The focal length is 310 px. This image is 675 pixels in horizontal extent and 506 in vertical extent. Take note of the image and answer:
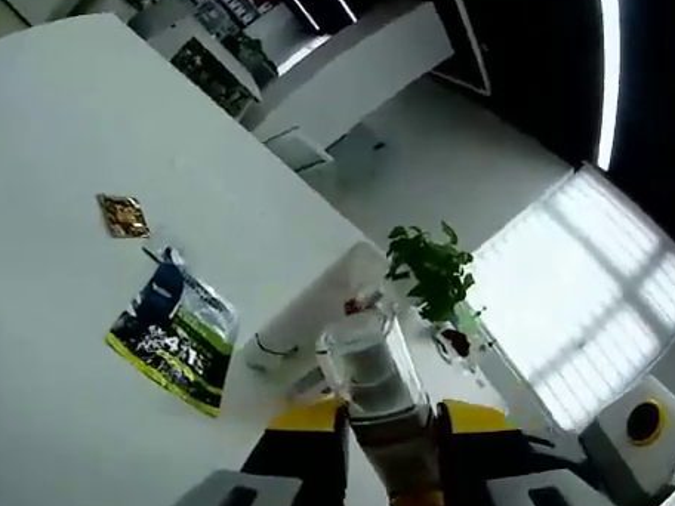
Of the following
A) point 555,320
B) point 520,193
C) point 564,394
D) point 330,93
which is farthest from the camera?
point 330,93

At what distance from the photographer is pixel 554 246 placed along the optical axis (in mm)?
2192

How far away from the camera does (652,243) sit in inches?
64.59

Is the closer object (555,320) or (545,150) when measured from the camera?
(555,320)

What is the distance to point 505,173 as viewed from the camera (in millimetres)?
2638

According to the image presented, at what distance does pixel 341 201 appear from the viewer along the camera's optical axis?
3541 millimetres

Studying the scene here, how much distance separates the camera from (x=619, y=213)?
1909 millimetres

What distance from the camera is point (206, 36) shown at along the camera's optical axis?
2.11 m

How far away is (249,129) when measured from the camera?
2790mm

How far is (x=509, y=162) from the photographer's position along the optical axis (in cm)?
265.8

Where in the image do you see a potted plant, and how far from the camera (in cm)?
(431,271), 101.2 cm

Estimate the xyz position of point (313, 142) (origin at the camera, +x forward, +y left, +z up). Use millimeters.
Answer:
(1340, 121, 489)

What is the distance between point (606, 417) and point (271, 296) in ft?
1.48

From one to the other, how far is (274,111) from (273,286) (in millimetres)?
2643

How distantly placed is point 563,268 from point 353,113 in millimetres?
2506

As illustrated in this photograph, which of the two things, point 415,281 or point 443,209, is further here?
point 443,209

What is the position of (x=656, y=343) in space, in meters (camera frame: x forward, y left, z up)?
(1.381, -2.424, -0.715)

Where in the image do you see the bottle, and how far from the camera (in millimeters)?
(375, 388), 94 millimeters

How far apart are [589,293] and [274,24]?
21.729ft

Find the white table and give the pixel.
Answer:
(31, 231)
